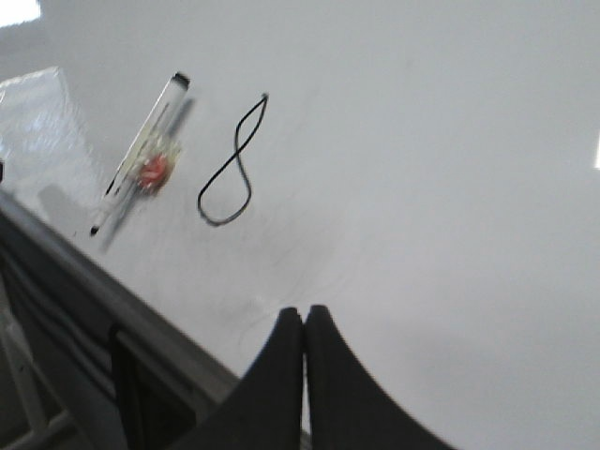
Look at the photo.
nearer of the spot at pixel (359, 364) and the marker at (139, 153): the spot at pixel (359, 364)
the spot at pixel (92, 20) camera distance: 56 cm
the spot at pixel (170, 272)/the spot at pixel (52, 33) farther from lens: the spot at pixel (52, 33)
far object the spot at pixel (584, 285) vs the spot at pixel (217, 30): the spot at pixel (217, 30)
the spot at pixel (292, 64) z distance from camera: 34 cm
